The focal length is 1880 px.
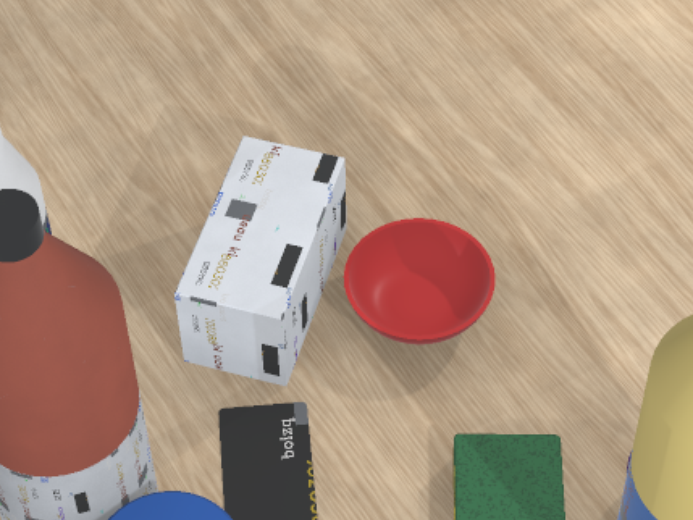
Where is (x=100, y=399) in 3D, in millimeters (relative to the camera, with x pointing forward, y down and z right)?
(905, 67, -119)

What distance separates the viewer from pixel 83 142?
1272mm

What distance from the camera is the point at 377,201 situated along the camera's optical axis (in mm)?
1238

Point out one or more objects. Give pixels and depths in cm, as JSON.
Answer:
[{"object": "bottle", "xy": [47, 388], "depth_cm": 87.4}, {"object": "bowl", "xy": [419, 280], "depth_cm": 119.4}]

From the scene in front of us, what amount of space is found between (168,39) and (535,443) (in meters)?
0.422

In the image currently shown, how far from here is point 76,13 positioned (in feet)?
4.415

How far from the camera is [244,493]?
1106 mm

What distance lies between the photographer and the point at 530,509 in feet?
3.510

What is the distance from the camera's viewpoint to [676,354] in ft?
2.821

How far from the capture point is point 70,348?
0.872 m

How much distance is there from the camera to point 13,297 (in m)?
0.853

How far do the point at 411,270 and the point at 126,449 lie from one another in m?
0.300

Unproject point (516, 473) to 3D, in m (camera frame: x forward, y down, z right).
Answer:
(1.084, 0.123, 0.097)
